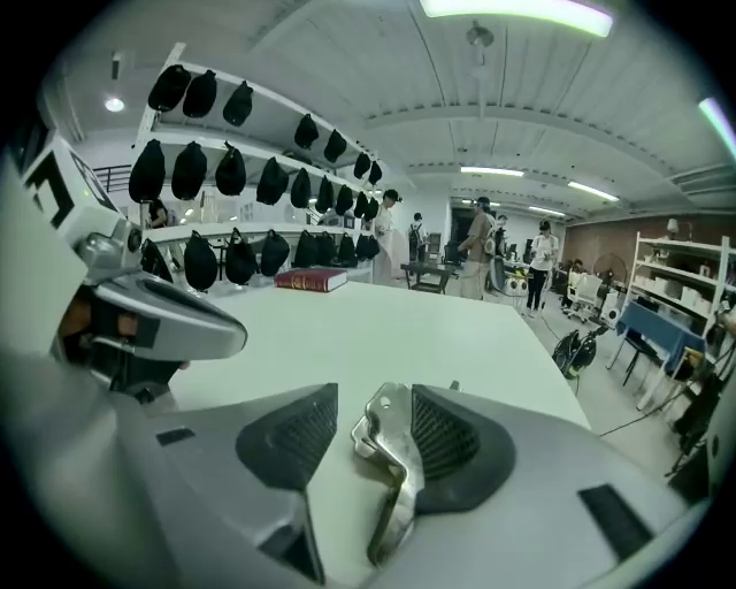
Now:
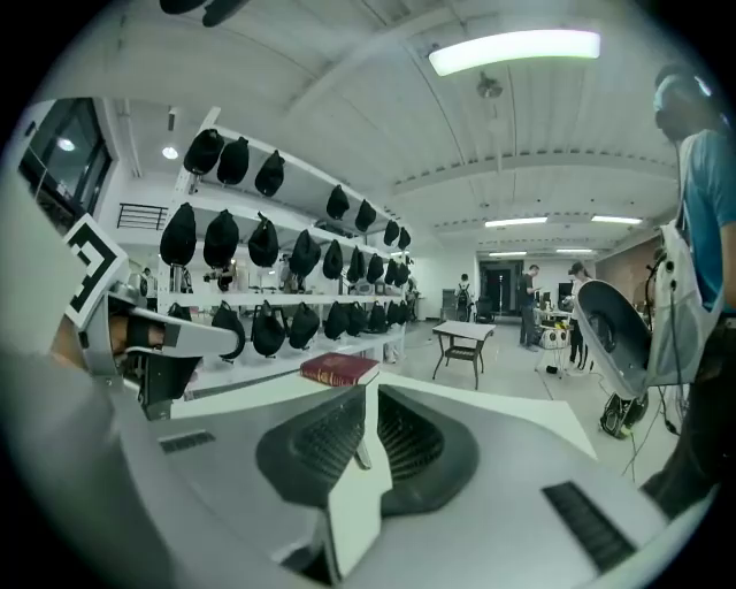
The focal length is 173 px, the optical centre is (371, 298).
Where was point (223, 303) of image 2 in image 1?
[194, 232]
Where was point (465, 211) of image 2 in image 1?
[441, 153]
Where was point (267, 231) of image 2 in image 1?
[234, 160]
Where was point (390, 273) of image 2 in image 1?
[359, 206]
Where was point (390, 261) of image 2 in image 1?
[360, 194]
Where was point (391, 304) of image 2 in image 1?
[360, 237]
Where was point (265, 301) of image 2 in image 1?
[234, 229]
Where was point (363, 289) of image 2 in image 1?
[333, 222]
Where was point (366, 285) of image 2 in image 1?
[335, 218]
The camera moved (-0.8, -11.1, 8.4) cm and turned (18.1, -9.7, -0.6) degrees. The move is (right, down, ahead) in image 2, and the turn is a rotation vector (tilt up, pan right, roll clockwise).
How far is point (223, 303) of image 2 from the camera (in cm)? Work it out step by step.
In image 1: (194, 232)
Lens distortion: too large to triangulate
Depth: about 63.8 cm
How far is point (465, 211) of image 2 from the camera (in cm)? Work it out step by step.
In image 1: (441, 153)
Lens distortion: too large to triangulate
Depth: about 330.1 cm
